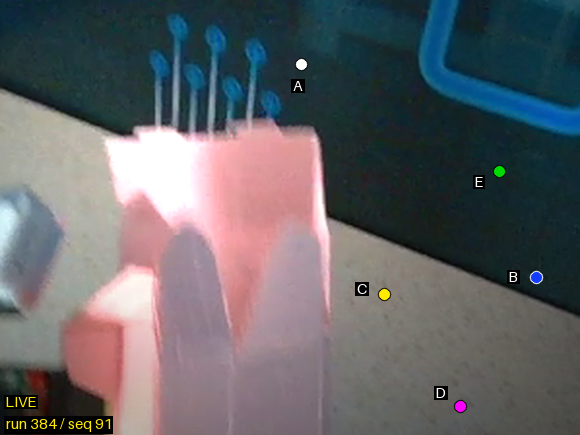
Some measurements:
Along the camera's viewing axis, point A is 24 in out.
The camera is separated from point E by 22 in.
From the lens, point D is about 20 in away.
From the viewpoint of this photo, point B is 24 in away.
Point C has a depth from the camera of 23 in.
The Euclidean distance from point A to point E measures 7 in.
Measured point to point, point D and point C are 4 in apart.
